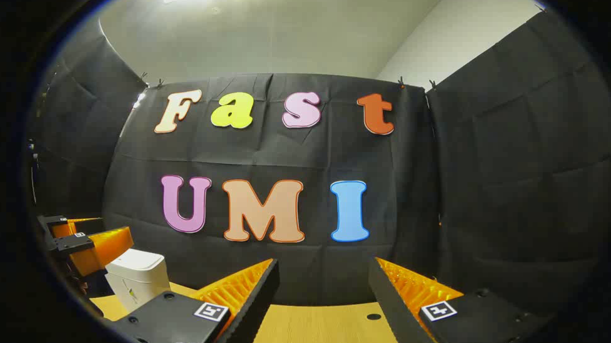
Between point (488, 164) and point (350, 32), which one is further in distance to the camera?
point (350, 32)

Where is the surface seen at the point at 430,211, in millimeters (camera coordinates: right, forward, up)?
(606, 856, -210)

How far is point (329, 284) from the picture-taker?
2.418 feet

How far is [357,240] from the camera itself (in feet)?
2.60

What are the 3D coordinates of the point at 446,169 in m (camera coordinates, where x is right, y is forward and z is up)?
(0.742, 0.911, 0.029)

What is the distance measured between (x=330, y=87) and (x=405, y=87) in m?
0.53

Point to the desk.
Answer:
[327,342]

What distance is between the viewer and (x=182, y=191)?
0.85 m

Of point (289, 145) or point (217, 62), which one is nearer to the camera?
point (289, 145)

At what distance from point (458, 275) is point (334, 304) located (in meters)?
0.60

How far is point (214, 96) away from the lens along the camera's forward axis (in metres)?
1.09

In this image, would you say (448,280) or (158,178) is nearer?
(448,280)

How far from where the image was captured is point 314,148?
937mm

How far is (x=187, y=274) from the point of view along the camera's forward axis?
725mm

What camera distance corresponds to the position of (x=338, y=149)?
3.062 ft

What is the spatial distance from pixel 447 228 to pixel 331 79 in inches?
44.76

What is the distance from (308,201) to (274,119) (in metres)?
0.50

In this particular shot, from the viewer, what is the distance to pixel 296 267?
0.76 metres
